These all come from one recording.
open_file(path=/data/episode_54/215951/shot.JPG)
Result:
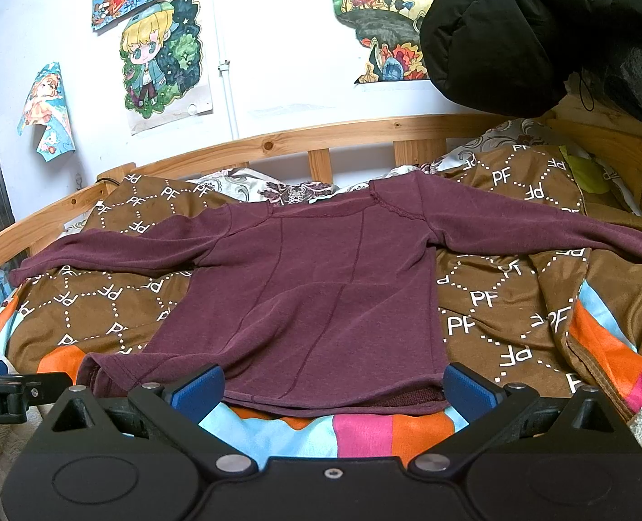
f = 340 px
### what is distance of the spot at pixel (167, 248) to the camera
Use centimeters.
50.6

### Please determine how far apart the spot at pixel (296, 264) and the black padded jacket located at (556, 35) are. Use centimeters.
52.0

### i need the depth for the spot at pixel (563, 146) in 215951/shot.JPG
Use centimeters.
44.1

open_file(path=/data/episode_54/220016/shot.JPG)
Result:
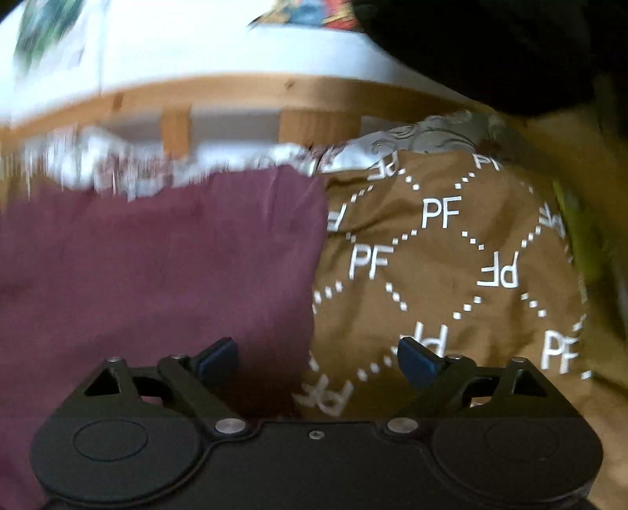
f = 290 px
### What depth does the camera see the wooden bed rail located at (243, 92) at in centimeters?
35.4

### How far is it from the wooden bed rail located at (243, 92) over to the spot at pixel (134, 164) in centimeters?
20.1

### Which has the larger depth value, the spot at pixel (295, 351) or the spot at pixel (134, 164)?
spot at pixel (134, 164)

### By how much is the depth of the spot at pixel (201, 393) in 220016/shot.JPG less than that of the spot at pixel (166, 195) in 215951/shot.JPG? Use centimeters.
55.1

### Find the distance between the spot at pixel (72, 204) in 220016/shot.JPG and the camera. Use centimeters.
27.4

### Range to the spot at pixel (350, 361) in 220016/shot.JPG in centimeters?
18.4

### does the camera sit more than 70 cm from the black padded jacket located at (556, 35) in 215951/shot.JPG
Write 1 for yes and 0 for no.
0

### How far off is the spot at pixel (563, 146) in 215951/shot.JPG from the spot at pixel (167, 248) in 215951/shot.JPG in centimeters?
67.5

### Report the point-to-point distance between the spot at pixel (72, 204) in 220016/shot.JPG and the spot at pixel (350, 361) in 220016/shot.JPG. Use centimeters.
38.0

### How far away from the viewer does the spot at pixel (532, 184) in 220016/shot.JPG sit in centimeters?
19.1

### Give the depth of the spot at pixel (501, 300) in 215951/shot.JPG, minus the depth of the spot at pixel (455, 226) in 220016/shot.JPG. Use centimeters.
12.4

